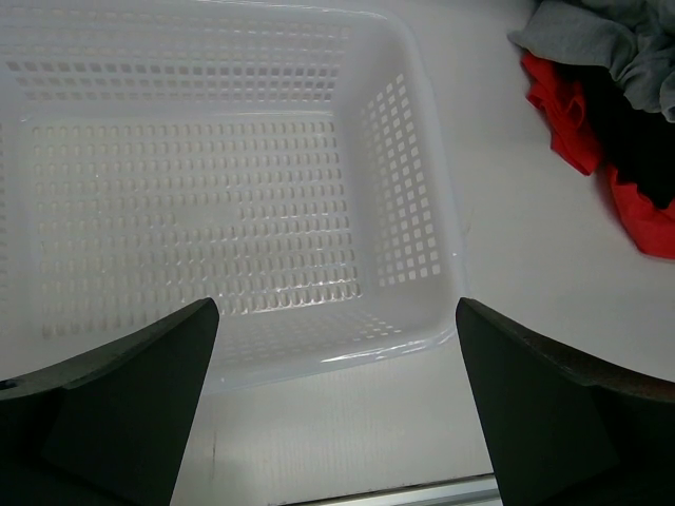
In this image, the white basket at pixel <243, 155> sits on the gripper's left.
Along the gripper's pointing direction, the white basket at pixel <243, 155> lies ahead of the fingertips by 22.6 centimetres.
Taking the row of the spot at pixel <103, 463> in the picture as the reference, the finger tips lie above it.
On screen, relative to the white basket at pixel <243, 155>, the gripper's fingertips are lower.
